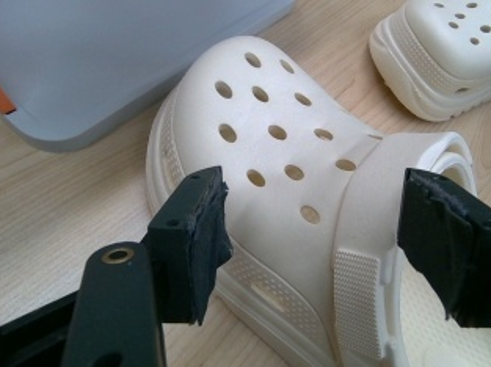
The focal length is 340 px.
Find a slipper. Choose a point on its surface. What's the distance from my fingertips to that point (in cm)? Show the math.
Where the fingertips would meet: pixel (309, 194), depth ~ 11.2 cm
Slipper: pixel (319, 284), depth ~ 12.7 cm
Ahead = object depth - fingertip depth = 12.7 - 11.2 = 1.5 cm
Right of the fingertips ~ 0.5 cm
Down from the fingertips ~ 3.4 cm
Total distance = sqrt(ahead**2 + right**2 + down**2) = sqrt(1.5**2 + 0.5**2 + 3.4**2) = 3.7 cm
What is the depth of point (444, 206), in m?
0.079
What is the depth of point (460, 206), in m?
0.076
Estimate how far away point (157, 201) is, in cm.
16.8
